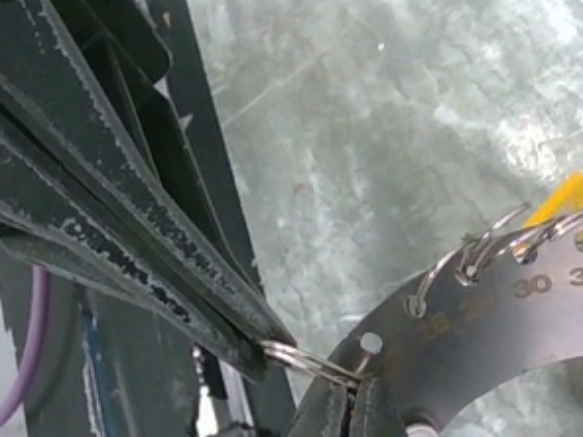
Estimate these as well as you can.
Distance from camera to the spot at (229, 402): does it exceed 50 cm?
No.
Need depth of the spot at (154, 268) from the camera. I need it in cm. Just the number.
13.9
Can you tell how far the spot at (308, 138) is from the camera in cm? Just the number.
29.8
